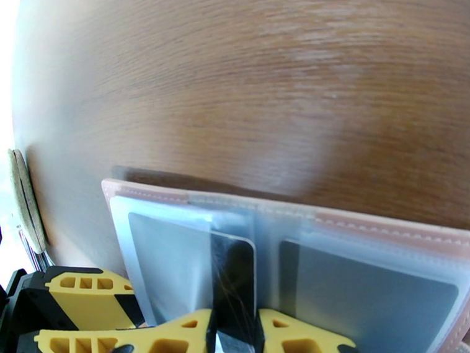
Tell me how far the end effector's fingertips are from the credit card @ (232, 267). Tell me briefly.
About 2.8 cm from the credit card @ (232, 267).
